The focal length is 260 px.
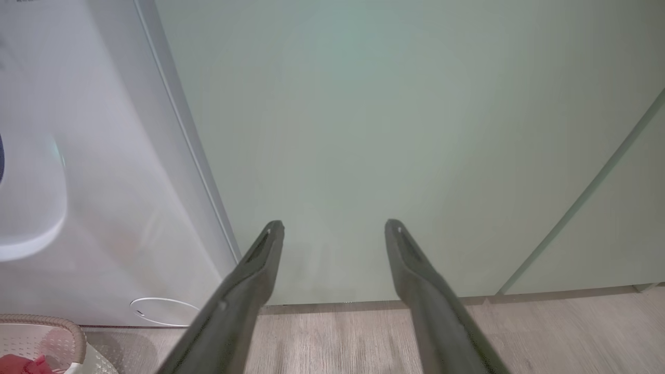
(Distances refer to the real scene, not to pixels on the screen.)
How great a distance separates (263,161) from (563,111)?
27.7cm

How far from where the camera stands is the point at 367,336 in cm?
47.6

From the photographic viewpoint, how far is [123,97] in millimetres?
181

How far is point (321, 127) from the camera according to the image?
21.9 centimetres

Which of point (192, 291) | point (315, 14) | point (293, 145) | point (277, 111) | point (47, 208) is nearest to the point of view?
point (315, 14)

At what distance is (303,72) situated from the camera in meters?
0.189

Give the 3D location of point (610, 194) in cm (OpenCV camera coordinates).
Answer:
(33.8, -1.7, 29.3)

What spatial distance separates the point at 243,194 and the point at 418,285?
224 millimetres

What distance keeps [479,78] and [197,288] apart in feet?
1.342

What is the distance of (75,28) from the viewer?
149mm

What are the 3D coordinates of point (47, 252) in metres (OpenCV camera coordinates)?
(-0.345, 0.054, 0.291)

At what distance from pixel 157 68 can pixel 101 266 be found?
0.887 feet

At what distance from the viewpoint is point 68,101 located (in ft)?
0.582

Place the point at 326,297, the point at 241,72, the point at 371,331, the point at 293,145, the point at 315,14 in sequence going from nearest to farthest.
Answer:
1. the point at 315,14
2. the point at 241,72
3. the point at 293,145
4. the point at 326,297
5. the point at 371,331

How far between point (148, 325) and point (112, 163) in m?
0.358

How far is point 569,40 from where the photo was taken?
18.2 cm

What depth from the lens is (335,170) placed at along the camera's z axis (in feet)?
0.819

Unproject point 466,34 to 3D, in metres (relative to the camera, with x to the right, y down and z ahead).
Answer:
(0.096, -0.124, 0.177)

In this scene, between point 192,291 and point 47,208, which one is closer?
point 47,208

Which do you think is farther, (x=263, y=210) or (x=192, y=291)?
(x=192, y=291)

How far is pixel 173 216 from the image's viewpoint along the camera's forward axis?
26.2cm

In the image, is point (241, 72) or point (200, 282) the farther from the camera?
point (200, 282)

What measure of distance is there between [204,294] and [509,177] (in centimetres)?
42.1
